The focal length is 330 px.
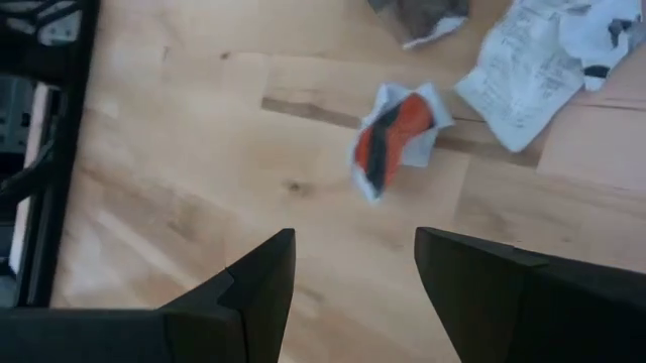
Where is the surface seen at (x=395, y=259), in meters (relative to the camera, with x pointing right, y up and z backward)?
(0.043, -0.046, -0.200)

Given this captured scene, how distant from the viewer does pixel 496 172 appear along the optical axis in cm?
17.2

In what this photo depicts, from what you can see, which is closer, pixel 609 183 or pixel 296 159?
pixel 609 183

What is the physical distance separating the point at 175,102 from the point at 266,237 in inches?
7.06

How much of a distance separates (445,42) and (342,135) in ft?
0.27

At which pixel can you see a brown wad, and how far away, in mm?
(424, 15), 183 mm

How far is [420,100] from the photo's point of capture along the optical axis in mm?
160

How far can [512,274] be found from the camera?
6.6cm

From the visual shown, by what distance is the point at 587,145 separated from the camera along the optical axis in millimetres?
152

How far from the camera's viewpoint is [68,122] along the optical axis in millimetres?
436

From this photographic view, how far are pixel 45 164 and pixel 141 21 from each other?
23.6cm

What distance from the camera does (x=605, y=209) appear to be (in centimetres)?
14.8

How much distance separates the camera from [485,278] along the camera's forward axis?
2.76 inches

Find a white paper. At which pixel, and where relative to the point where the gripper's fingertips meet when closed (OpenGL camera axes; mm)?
[525,70], offset (89, 75, -51)

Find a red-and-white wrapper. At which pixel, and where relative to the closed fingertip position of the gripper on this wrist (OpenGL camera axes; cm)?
(392,136), offset (2.4, 4.3, -5.9)

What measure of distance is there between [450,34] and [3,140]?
266.6 cm

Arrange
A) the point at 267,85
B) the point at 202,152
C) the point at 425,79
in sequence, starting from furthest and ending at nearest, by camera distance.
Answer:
1. the point at 202,152
2. the point at 267,85
3. the point at 425,79

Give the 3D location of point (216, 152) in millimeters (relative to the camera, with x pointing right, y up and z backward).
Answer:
(-97, 29, -292)

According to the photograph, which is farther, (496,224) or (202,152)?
(202,152)

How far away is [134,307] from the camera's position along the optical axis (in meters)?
0.35
